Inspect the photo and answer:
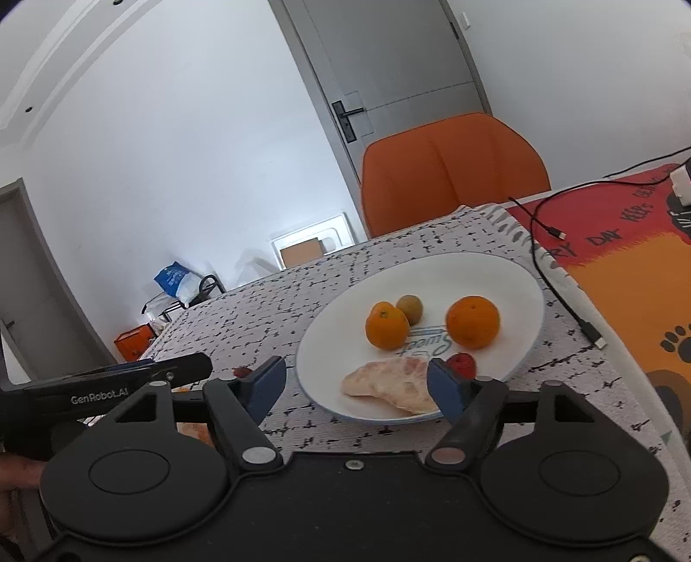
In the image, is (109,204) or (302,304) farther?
(109,204)

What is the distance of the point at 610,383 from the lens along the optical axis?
154 millimetres

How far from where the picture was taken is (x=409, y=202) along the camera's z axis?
0.74 metres

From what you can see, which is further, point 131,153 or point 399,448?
point 131,153

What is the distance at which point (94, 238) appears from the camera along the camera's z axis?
1.87 meters

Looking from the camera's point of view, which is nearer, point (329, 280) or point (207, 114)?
point (329, 280)

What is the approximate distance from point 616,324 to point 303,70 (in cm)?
174.6

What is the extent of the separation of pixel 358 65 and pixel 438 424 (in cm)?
171.3

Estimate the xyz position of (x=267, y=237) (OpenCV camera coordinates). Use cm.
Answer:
(-52.4, -28.5, 186.5)

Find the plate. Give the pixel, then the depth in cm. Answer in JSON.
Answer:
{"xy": [518, 277], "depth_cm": 24.3}

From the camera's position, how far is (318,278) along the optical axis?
0.49 meters

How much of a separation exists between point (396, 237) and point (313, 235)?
1340 millimetres

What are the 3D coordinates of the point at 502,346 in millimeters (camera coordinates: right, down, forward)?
(108, 44, 216)

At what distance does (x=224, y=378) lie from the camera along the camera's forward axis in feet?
1.11

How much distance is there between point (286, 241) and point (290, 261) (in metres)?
0.12

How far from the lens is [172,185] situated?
5.625 ft

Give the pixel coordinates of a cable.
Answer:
(591,333)

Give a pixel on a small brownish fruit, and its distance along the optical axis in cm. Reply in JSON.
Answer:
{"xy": [409, 308], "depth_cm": 29.0}

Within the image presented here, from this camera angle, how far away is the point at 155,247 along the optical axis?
191.1cm

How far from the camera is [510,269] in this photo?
0.26 meters
